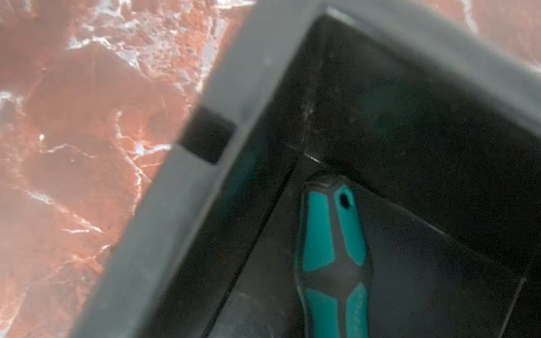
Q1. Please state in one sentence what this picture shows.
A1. The picture shows a tool with a teal and black handle lying in a dark open bin on a reddish, marble-patterned surface.

Q2. Let me know the depth of pixel (408,323). Report lengths in mm. Tell me briefly.
A2. Close to 110 millimeters.

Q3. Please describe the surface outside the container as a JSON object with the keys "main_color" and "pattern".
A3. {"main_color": "reddish-brown", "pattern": "marbled with pale veins"}

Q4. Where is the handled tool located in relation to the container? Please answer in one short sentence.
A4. The handled tool is inside the container.

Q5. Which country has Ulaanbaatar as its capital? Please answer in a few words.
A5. Mongolia

